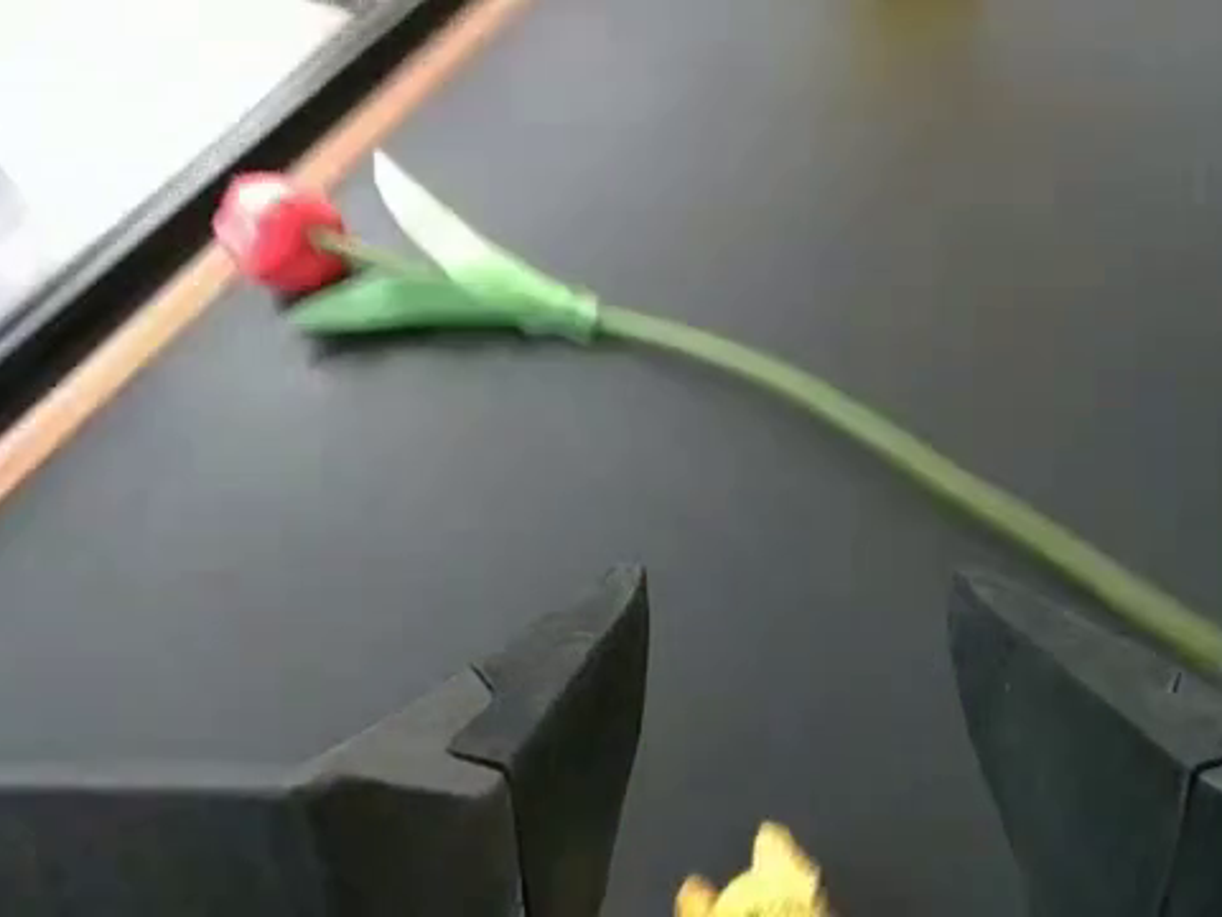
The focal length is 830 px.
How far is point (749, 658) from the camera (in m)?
0.194
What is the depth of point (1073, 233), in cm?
24.0
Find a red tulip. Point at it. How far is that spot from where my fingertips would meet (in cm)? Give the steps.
Where the fingertips would meet: pixel (810, 610), depth ≈ 11.0 cm
Red tulip: pixel (278, 230), depth ≈ 25.9 cm
Forward = object depth - fingertip depth = 25.9 - 11.0 = 14.9 cm
Right of the fingertips ≈ -15.4 cm
Down from the fingertips ≈ -9.3 cm
Distance = √(forward² + right² + down²) = √(14.9² + (-15.4)² + (-9.3)²) = 23.4 cm
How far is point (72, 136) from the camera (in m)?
0.344
